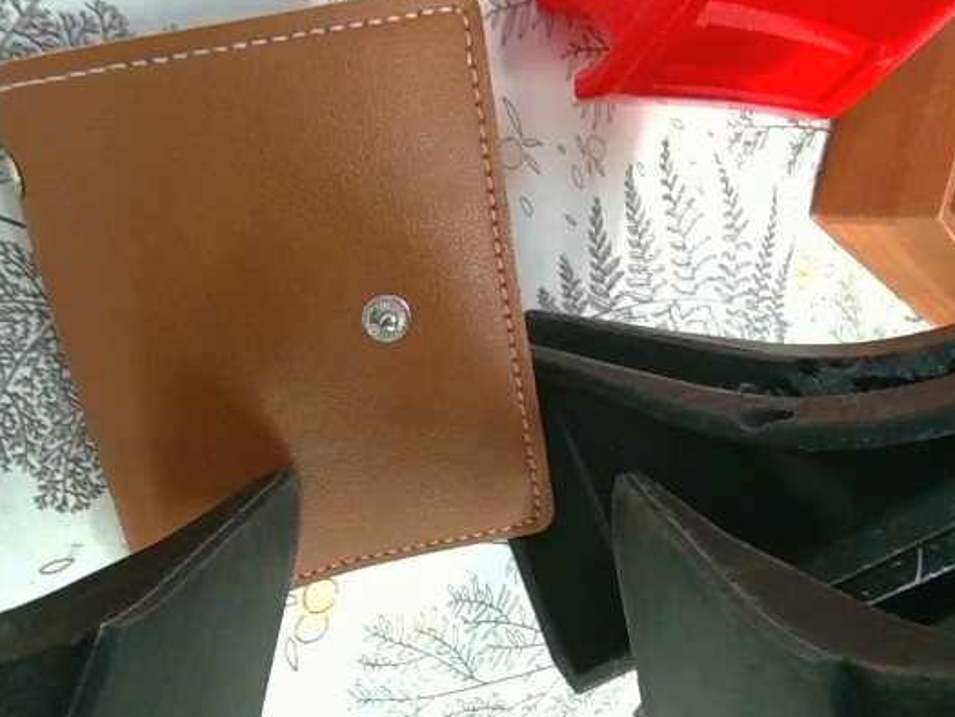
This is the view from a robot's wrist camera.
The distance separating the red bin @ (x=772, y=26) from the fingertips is 0.140 metres.
